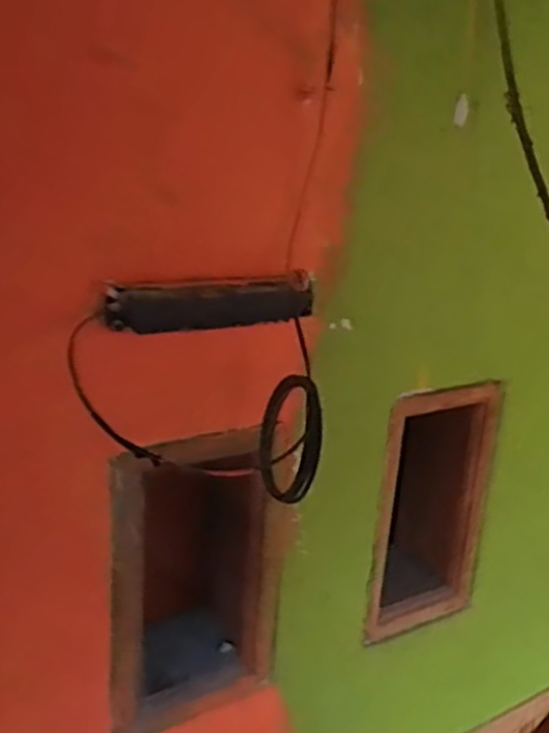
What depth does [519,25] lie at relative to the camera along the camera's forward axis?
24.22 inches

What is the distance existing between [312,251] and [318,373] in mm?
105

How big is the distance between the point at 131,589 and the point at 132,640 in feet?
0.15

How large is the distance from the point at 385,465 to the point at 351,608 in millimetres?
149

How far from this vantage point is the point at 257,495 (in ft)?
2.06

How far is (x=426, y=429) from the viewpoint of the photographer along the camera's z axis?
2.771 ft

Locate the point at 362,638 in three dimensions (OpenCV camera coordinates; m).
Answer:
(0.086, 0.264, 0.744)

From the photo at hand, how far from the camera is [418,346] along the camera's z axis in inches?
25.67

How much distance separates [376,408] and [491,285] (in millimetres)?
148

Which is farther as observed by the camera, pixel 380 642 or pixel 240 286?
pixel 380 642

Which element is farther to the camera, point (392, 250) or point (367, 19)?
point (392, 250)

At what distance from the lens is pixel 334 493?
0.68m

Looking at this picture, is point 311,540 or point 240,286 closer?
point 240,286

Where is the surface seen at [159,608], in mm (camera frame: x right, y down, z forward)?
(-123, 259, 830)

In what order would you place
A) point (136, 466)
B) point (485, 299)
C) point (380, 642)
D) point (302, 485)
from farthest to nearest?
point (380, 642) > point (485, 299) > point (136, 466) > point (302, 485)

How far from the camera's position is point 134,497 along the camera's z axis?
57.3 cm

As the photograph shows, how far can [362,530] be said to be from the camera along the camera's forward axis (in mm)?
704

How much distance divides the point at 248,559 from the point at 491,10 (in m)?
0.50

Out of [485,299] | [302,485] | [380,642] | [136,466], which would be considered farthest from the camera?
[380,642]

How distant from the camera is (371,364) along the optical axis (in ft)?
2.10

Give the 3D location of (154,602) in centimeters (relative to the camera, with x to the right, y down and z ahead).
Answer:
(-12.8, 25.2, 82.7)

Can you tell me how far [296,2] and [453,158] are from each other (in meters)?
0.17

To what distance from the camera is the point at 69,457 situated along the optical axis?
1.693ft
